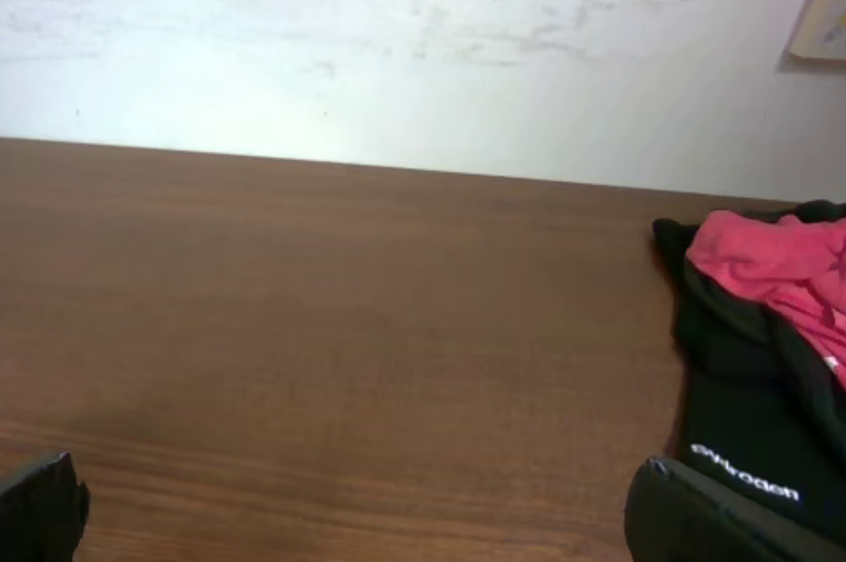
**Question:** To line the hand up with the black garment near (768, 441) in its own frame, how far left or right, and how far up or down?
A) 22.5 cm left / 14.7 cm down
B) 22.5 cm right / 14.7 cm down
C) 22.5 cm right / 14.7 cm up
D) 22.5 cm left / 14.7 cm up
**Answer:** B)

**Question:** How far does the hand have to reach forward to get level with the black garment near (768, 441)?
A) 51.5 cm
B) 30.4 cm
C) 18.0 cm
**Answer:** C)

